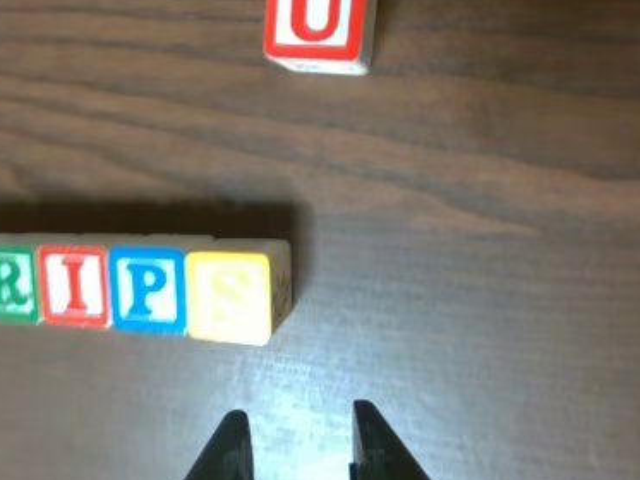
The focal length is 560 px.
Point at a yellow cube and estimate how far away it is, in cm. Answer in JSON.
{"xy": [239, 273], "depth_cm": 18.7}
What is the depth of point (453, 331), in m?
0.20
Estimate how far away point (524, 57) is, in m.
0.18
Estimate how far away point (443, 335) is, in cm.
20.3
